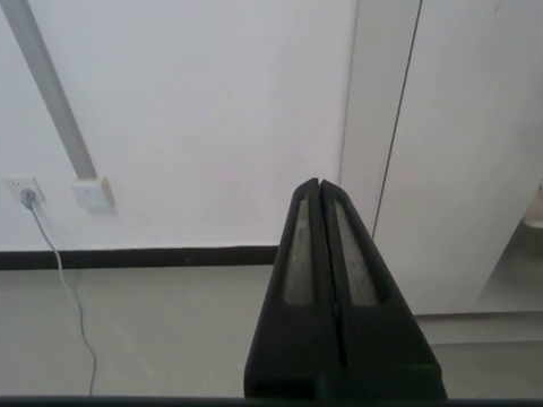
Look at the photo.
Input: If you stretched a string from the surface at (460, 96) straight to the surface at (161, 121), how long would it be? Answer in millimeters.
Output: Straight line: 538 mm.
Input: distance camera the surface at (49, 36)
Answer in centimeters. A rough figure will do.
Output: The surface at (49, 36) sits about 64 cm away.
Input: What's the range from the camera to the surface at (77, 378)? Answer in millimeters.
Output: I'd say 780 mm.
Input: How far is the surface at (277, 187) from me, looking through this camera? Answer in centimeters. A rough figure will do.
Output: The depth is 83 cm.
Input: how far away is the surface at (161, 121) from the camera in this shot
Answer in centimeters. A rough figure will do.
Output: About 73 cm from the camera.
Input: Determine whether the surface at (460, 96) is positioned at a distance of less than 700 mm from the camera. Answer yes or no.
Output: yes
